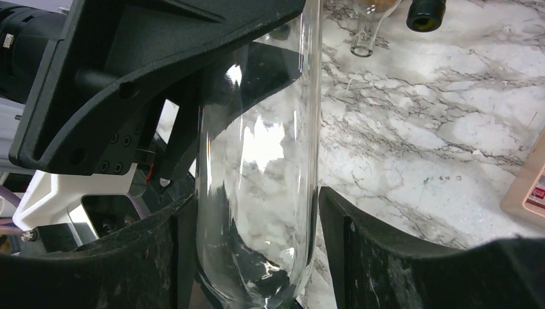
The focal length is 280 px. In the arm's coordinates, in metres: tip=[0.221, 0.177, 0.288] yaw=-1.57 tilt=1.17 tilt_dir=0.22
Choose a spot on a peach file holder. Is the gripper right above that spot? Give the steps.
Peach file holder: pixel (521, 204)
Spot straight below the gripper: (264, 191)
Gap right in the image ~ 0.152 m
Gap up in the image ~ -0.001 m
Image right, in the arm's axes = (cos(yaw), sin(yaw)) = (cos(-1.57), sin(-1.57)) = (0.001, -1.000)
Image up, in the arm's axes = (-sin(yaw), cos(yaw)) = (1.000, 0.001)
Move = gap right * image right + gap up * image up = 0.152 * (0.001, -1.000) + (-0.001) * (1.000, 0.001) = (-0.001, -0.152) m
Goal = tip + move = (0.221, 0.177) + (-0.001, -0.152) = (0.220, 0.025) m
Length of the move = sqrt((-0.001)**2 + (-0.152)**2) = 0.152 m
Lined up (within 0.02 m)? 0.152 >= 0.02, so no
